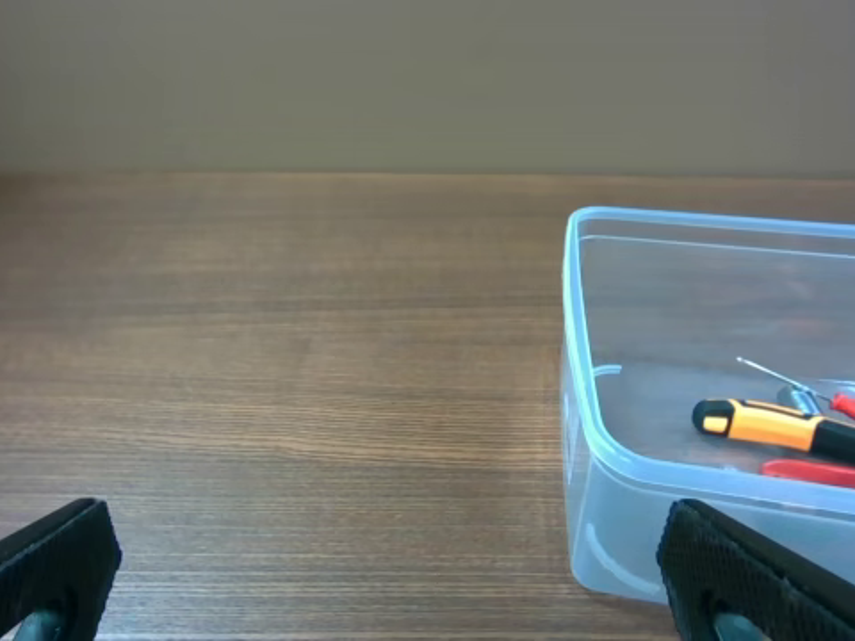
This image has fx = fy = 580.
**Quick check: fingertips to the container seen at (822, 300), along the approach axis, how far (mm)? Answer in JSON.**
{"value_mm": 223}

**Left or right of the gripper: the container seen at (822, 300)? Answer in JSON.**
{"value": "right"}

